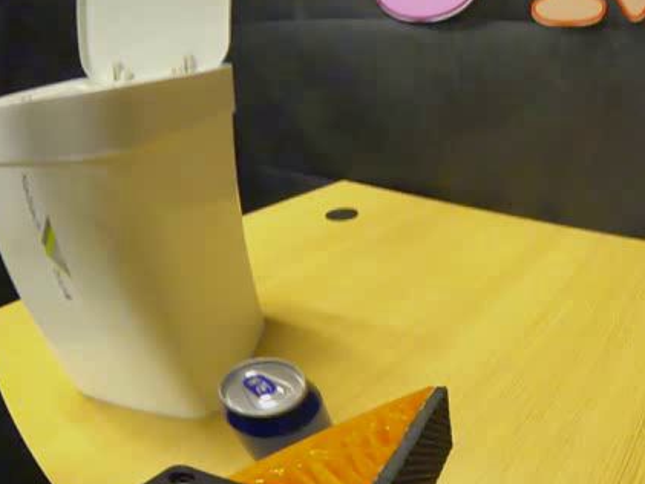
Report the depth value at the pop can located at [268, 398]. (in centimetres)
It's about 24.0 centimetres away.

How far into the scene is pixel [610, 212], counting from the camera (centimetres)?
I'd say 65.7 centimetres.

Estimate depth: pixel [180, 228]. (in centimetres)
Approximately 34.9 centimetres.

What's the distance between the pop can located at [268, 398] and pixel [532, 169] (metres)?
Best guess: 0.650 metres.

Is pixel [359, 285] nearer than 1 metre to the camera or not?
yes

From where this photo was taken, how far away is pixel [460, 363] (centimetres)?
Looks like 39.8 centimetres.

